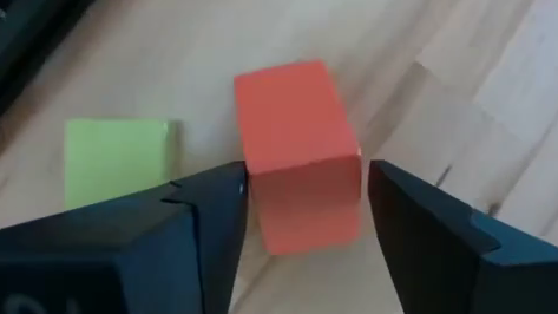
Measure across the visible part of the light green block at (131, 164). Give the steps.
Real span ~ 3.2 cm
Edges: (64, 164), (181, 164)
Span in pixels = 181 - 64 = 117 px
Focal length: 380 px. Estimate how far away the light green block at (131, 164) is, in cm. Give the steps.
Depth = focal length * real span / span in pixels = 380 * 3.2 / 117 = 10.4 cm
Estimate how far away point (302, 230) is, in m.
0.11
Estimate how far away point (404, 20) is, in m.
0.12
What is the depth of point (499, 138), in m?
0.12
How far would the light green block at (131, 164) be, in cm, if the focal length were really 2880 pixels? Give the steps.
Depth = focal length * real span / span in pixels = 2880 * 3.2 / 117 = 78.8 cm
